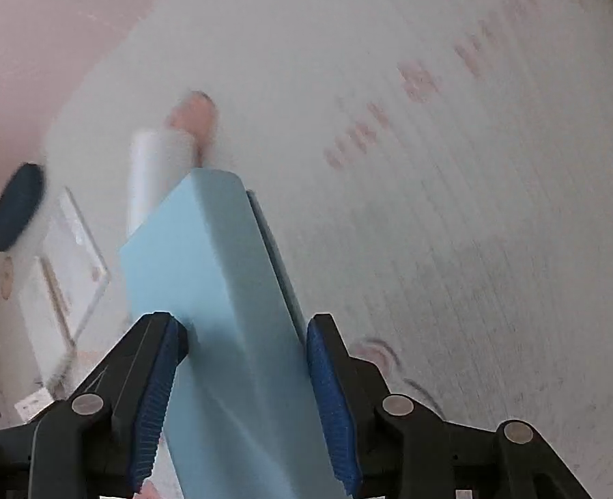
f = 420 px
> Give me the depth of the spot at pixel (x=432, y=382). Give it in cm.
18.9 centimeters
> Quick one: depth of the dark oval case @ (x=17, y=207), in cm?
43.1 centimeters
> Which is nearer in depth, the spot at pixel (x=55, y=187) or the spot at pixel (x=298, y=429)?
the spot at pixel (x=298, y=429)
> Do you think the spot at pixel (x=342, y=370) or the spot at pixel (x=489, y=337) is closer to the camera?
the spot at pixel (x=342, y=370)
